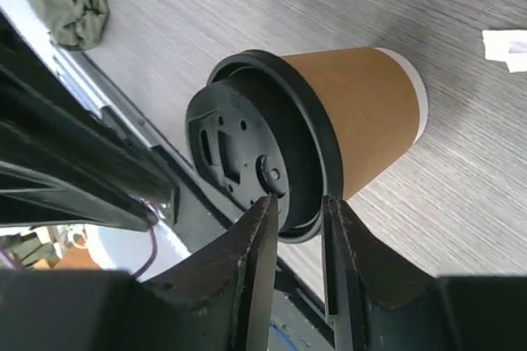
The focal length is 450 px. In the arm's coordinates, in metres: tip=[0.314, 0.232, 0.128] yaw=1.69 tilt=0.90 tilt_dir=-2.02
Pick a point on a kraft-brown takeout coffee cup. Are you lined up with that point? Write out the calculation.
Kraft-brown takeout coffee cup: pixel (300, 128)
Spot straight below the gripper: (470, 123)
Error right in the picture ~ -0.024 m
Error up in the picture ~ 0.015 m
Picture right, in the arm's axes = (cos(yaw), sin(yaw)) = (cos(1.69), sin(1.69)) = (-0.119, 0.993)
Picture up, in the arm's axes = (-sin(yaw), cos(yaw)) = (-0.993, -0.119)
Move = error right * picture right + error up * picture up = -0.024 * (-0.119, 0.993) + 0.015 * (-0.993, -0.119) = (-0.012, -0.026) m
Target = tip + move = (0.314, 0.232) + (-0.012, -0.026) = (0.302, 0.206) m
Length of the move = sqrt((-0.012)**2 + (-0.026)**2) = 0.029 m
Lined up (within 0.02 m)? 0.029 >= 0.02, so no
